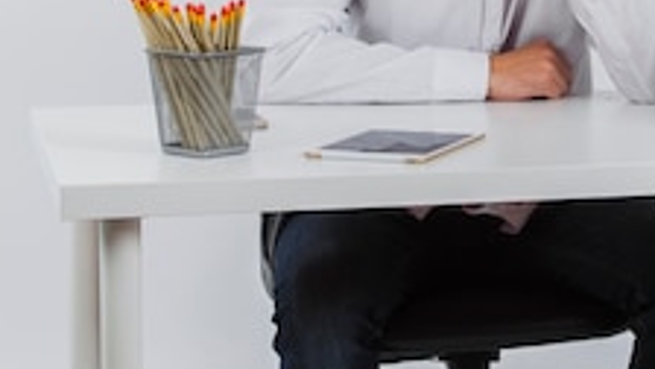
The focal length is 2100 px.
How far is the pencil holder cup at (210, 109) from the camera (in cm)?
205.9
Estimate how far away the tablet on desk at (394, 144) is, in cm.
210.0
